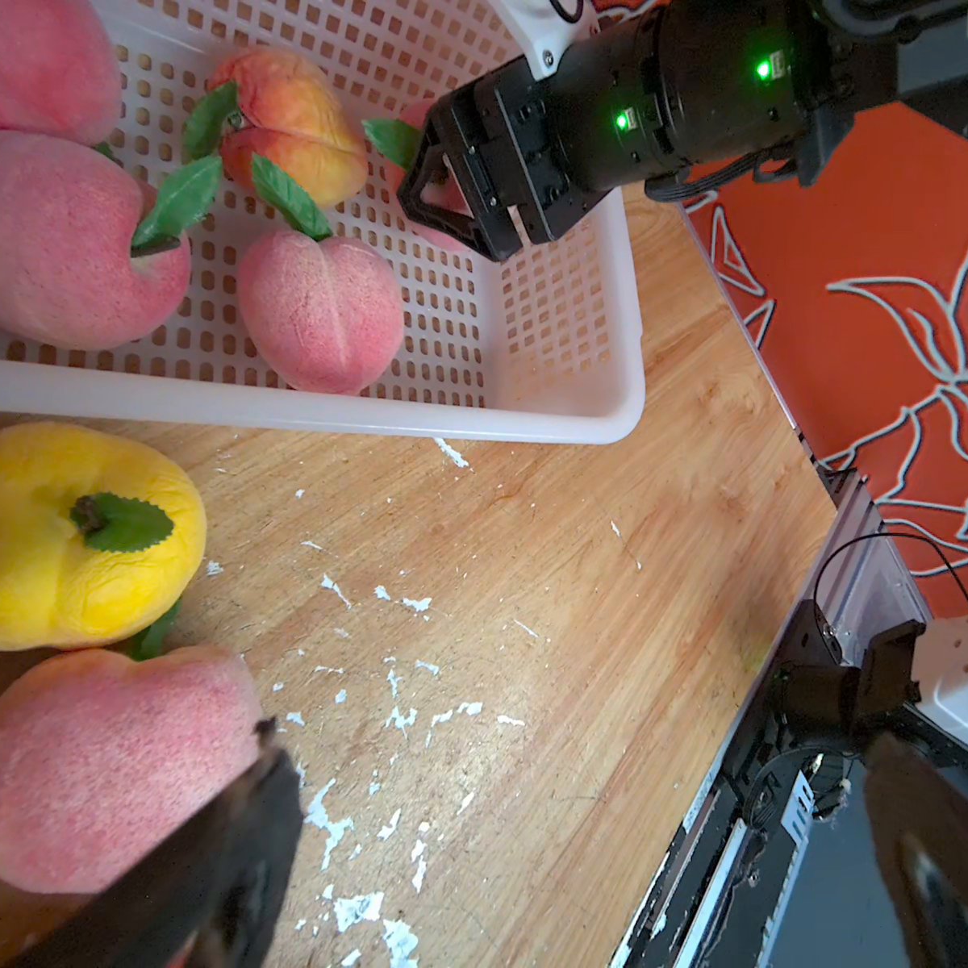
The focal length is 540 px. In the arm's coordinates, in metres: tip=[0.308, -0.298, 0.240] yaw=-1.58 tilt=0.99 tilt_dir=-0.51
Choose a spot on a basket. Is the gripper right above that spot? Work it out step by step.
Basket: at (286, 415)
Spot straight below the gripper: (296, 717)
Offset right in the picture ≈ -0.040 m
Offset up in the picture ≈ 0.097 m
Picture right, in the arm's axes = (cos(yaw), sin(yaw)) = (cos(-1.58), sin(-1.58)) = (-0.009, -1.000)
Picture up, in the arm's axes = (-sin(yaw), cos(yaw)) = (1.000, -0.009)
Move = offset right × picture right + offset up × picture up = -0.040 × (-0.009, -1.000) + 0.097 × (1.000, -0.009) = (0.097, 0.039) m
Goal = tip + move = (0.308, -0.298) + (0.097, 0.039) = (0.405, -0.259) m
Distance to move = √(0.097² + 0.039²) = 0.105 m
Lined up (within 0.02 m)? 0.105 ≥ 0.02, so no
